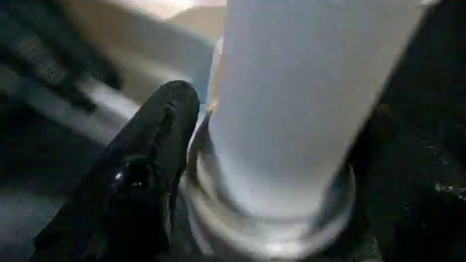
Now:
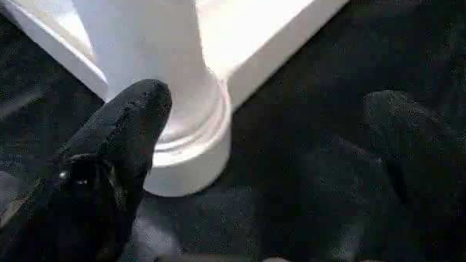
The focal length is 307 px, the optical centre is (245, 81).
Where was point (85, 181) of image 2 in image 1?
on the gripper
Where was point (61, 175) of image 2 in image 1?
on the gripper
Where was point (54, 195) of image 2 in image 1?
on the gripper
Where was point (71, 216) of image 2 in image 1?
on the gripper
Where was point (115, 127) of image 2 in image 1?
on the gripper
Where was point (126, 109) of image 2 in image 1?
on the gripper
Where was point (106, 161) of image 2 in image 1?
on the gripper
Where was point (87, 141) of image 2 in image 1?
on the gripper
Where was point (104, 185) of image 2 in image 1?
on the gripper
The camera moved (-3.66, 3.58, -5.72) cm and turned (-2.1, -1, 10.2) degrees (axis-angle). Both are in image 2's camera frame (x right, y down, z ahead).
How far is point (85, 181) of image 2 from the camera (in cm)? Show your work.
In image 1: it moves with the camera, so can't triangulate
Depth by eye: about 6.1 cm
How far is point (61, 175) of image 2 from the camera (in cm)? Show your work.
In image 1: it moves with the camera, so can't triangulate
Depth by eye: about 5.7 cm
